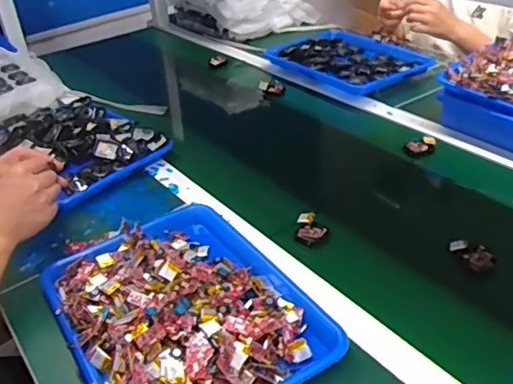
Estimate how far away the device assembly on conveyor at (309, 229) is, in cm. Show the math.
Edge pixels: (294, 231), (329, 231)
True size ≈ 4.8 cm
Size in the image = 329 - 294 = 35 px
Focal length ≈ 530 px
Distance = focal length · true size / size in the image = 530 · 4.8 / 35 = 72.7 cm
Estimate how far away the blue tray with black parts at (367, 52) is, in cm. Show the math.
Edge pixels: (263, 54), (431, 65)
True size ≈ 39.0 cm
Size in the image = √((431 - 263)² + (65 - 54)²) = 168 px
Distance = focal length · true size / size in the image = 530 · 39.0 / 168 = 123.0 cm
